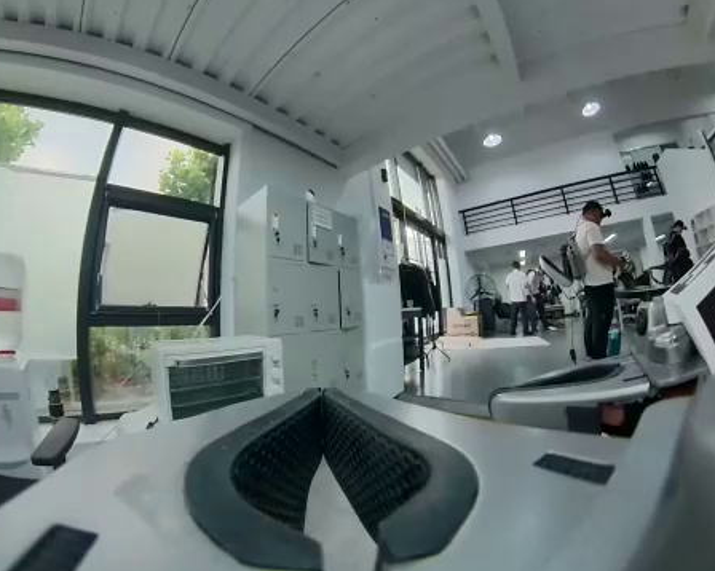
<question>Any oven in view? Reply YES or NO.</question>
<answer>YES</answer>
